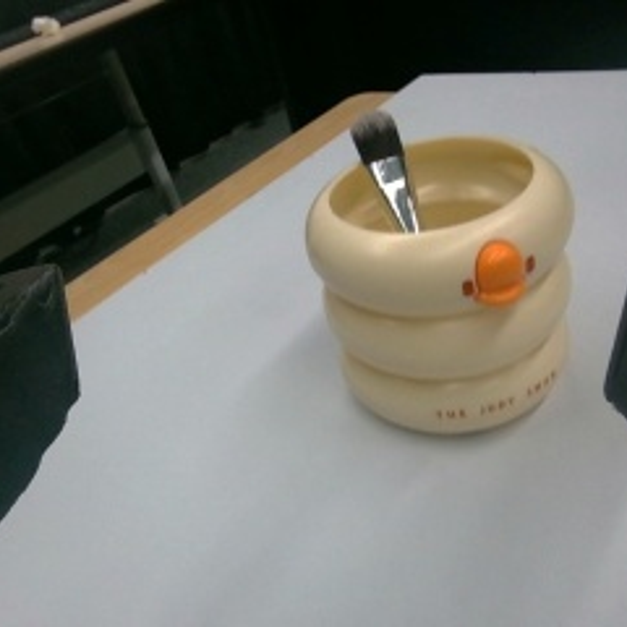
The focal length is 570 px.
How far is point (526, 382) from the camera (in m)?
0.23
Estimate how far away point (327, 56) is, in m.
1.23
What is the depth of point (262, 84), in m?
2.66
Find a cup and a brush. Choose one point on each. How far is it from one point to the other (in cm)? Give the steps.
Cup: pixel (445, 296), depth ≈ 19.3 cm
Brush: pixel (374, 134), depth ≈ 24.6 cm
Offset in the image plane ≈ 7.4 cm
Depth offset = 24.6 - 19.3 = 5.3 cm
Distance = √(offset in the image plane² + depth offset²) = √(7.4² + 5.3²) = 9.1 cm
